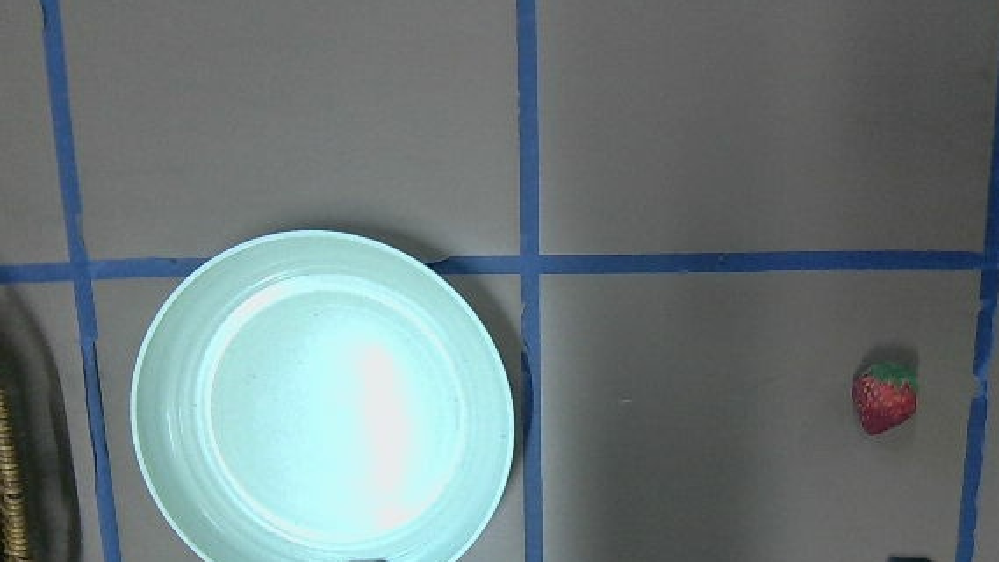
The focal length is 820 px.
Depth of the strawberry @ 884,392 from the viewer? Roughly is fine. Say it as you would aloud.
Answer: sixteen inches
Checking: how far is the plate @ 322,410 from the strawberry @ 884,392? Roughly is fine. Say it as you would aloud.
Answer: eleven inches
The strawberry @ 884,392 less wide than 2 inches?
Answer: yes
